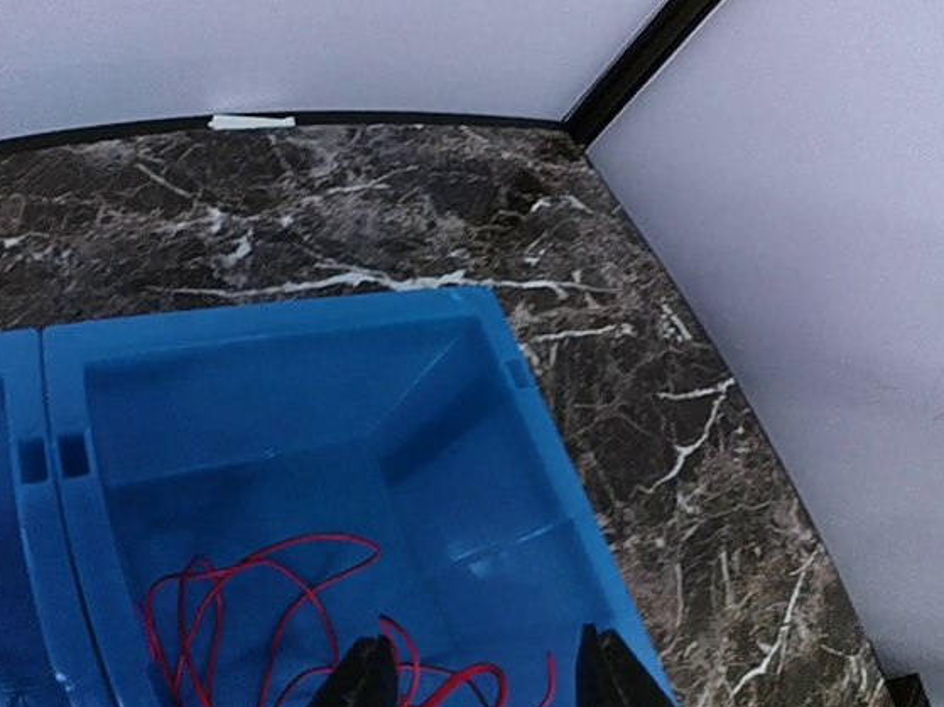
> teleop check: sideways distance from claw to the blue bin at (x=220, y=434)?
4 inches to the left
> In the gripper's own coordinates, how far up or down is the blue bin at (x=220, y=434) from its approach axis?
1 inch down
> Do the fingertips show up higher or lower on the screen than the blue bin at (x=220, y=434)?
lower
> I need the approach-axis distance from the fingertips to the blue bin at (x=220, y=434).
about 4 inches
